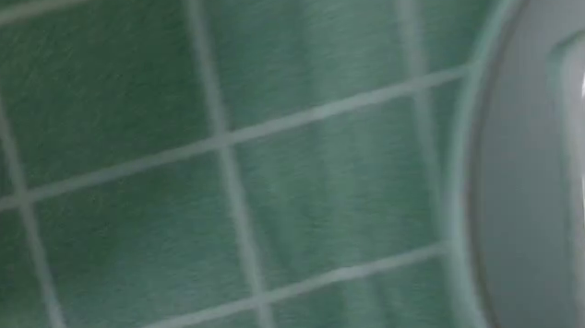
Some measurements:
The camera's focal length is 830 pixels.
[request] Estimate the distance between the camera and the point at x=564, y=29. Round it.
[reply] Roughly 7 inches
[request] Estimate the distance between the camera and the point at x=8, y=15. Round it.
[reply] Roughly 7 inches
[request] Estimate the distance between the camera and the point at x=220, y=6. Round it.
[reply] Roughly 7 inches
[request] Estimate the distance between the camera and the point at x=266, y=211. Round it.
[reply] Roughly 8 inches
